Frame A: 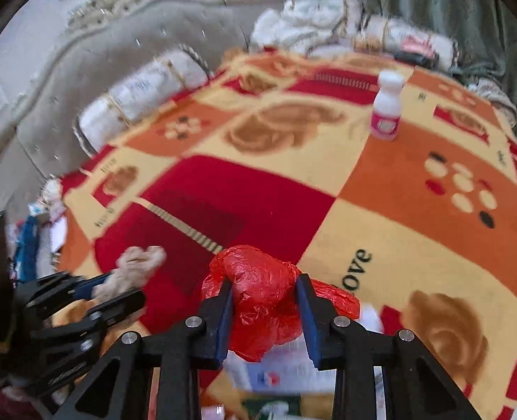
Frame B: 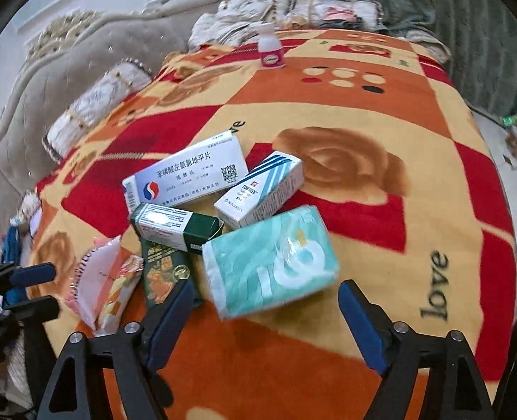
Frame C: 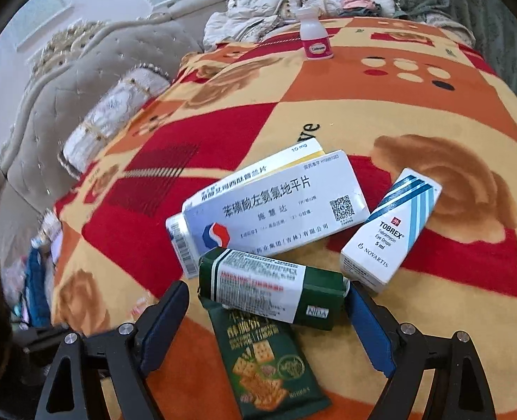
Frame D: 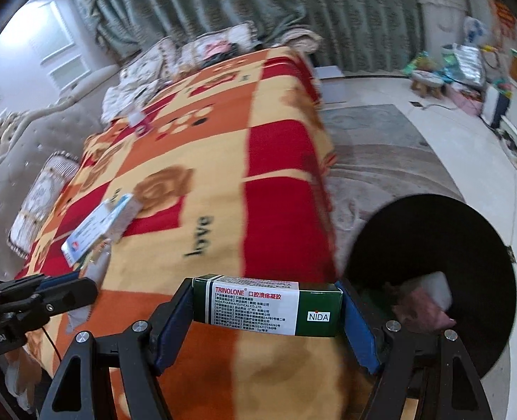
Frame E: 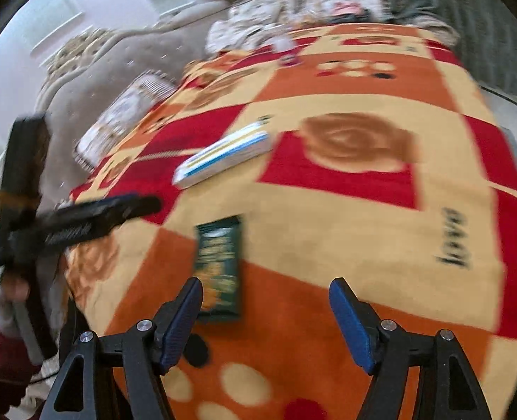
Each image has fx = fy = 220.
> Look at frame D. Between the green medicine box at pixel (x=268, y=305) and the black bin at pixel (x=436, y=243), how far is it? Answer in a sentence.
From the black bin at pixel (x=436, y=243) to the green medicine box at pixel (x=268, y=305) it is 24.5 centimeters.
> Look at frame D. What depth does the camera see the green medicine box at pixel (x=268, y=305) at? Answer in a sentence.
In camera coordinates, the green medicine box at pixel (x=268, y=305) has a depth of 8.9 centimeters.
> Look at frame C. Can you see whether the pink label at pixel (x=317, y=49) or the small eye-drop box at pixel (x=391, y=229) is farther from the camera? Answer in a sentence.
Looking at the pink label at pixel (x=317, y=49) and the small eye-drop box at pixel (x=391, y=229), the one further back is the pink label.
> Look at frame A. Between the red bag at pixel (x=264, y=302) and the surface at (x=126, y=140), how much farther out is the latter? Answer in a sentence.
Seen from the camera, the surface at (x=126, y=140) lies further off than the red bag at pixel (x=264, y=302) by about 50.1 centimeters.
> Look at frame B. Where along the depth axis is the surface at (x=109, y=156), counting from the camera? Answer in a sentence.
The camera is separated from the surface at (x=109, y=156) by 34.1 centimeters.
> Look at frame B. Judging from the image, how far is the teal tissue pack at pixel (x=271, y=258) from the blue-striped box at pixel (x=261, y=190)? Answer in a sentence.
Measured point to point, the teal tissue pack at pixel (x=271, y=258) and the blue-striped box at pixel (x=261, y=190) are 5.1 centimeters apart.
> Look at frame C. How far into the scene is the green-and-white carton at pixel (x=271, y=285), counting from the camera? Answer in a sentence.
The distance from the camera to the green-and-white carton at pixel (x=271, y=285) comes out to 9.9 centimeters.
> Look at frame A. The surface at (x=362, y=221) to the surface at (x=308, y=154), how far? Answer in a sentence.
From the surface at (x=362, y=221) to the surface at (x=308, y=154) it is 13.1 centimeters.
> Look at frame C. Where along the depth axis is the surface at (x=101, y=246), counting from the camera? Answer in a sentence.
The distance from the camera to the surface at (x=101, y=246) comes out to 23.6 centimeters.
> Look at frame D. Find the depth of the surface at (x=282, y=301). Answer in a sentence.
In camera coordinates, the surface at (x=282, y=301) has a depth of 8.9 centimeters.
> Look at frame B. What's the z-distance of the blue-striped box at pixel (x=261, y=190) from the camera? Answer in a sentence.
In camera coordinates, the blue-striped box at pixel (x=261, y=190) has a depth of 15.4 centimeters.
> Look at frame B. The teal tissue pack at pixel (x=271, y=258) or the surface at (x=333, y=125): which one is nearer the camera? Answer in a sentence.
Of the two, the teal tissue pack at pixel (x=271, y=258) and the surface at (x=333, y=125), the one nearest the camera is the teal tissue pack at pixel (x=271, y=258).
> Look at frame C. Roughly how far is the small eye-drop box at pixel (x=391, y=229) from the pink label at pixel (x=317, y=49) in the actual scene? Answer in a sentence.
The distance from the small eye-drop box at pixel (x=391, y=229) to the pink label at pixel (x=317, y=49) is 35.7 centimeters.
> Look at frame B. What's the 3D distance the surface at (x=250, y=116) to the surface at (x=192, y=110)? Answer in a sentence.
The real-world distance between the surface at (x=250, y=116) and the surface at (x=192, y=110) is approximately 12.7 centimeters.
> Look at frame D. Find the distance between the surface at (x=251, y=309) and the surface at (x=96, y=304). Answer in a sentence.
The 3D distance between the surface at (x=251, y=309) and the surface at (x=96, y=304) comes to 25.7 centimeters.
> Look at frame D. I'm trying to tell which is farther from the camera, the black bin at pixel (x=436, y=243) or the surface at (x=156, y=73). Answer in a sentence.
From the camera's viewpoint, the farther of the black bin at pixel (x=436, y=243) and the surface at (x=156, y=73) is the surface at (x=156, y=73).
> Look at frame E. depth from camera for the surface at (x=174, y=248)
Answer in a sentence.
Looking through the camera, the surface at (x=174, y=248) is about 21.8 centimeters away.
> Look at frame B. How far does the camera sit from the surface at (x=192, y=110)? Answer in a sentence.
From the lens, the surface at (x=192, y=110) is about 33.9 centimeters away.
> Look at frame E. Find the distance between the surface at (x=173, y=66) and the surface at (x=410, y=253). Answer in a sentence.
From the surface at (x=173, y=66) to the surface at (x=410, y=253) it is 158.2 centimeters.
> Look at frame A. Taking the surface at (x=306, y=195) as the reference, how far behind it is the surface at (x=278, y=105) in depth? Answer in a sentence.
The difference in camera distance, the surface at (x=278, y=105) minus the surface at (x=306, y=195), is 15.1 centimeters.
